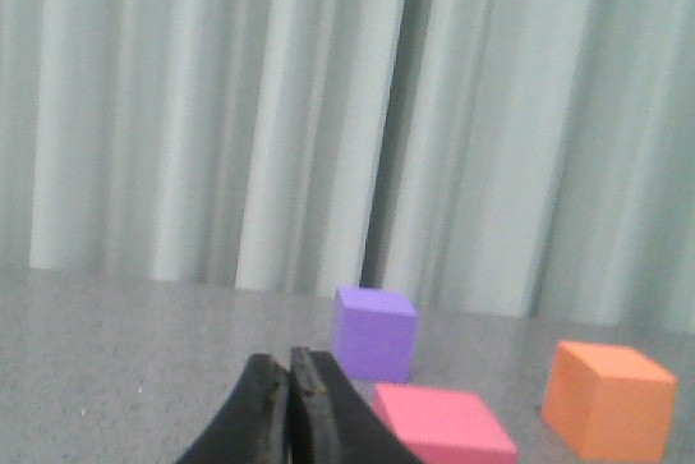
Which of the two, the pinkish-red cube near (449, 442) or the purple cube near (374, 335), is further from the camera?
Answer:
the purple cube
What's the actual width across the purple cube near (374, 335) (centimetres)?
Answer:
around 6.6 centimetres
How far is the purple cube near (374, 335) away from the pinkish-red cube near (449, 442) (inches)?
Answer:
around 8.1 inches
